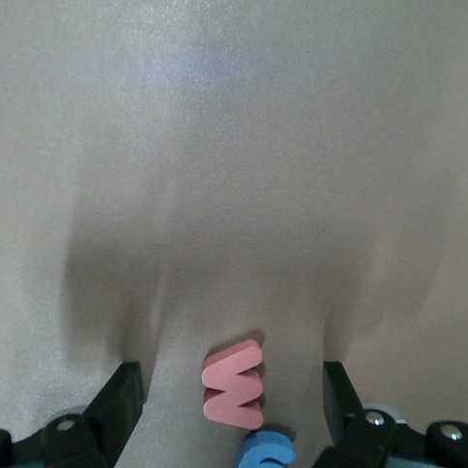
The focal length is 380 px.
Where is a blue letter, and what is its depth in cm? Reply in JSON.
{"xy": [267, 451], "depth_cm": 15.5}
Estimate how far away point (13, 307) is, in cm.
13.8
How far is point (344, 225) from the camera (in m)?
0.153
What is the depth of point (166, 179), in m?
0.139
